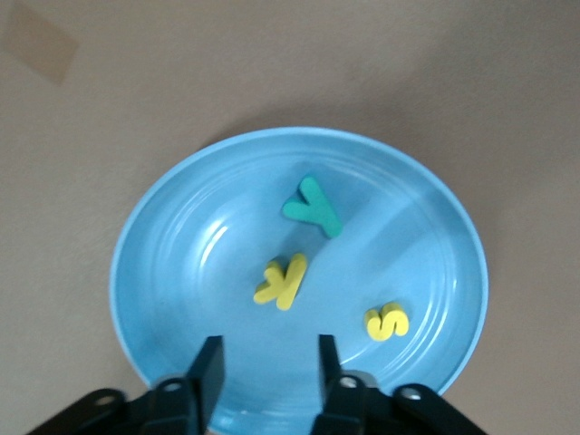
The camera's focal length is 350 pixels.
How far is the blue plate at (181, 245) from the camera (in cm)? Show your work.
Physical size ≈ 19.0 cm
Opposite edges: (116, 331), (472, 225)
Apparent size = √((472 − 116)² + (331 − 225)²) = 371 px
Depth = focal length × physical size / apparent size = 350 × 19.0 / 371 = 17.9 cm
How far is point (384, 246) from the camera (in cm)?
19.2
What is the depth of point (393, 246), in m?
0.191
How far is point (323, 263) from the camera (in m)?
0.196
